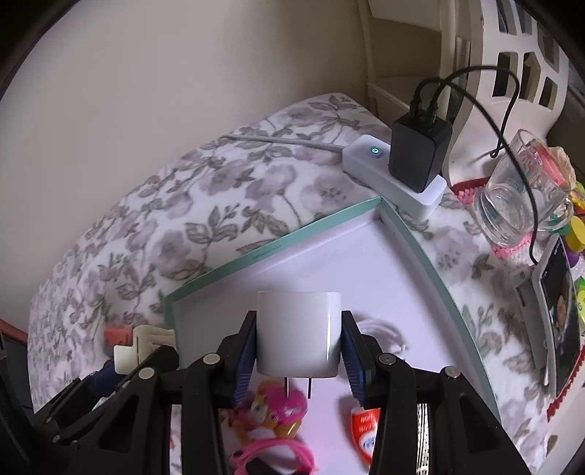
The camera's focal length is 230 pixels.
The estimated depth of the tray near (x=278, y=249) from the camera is 19.9 cm.
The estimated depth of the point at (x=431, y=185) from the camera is 18.4 cm.
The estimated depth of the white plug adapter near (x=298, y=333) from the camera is 9.9 cm.
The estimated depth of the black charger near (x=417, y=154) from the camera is 15.0 cm.
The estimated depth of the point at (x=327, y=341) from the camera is 9.9 cm.
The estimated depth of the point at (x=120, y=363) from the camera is 11.7 cm.
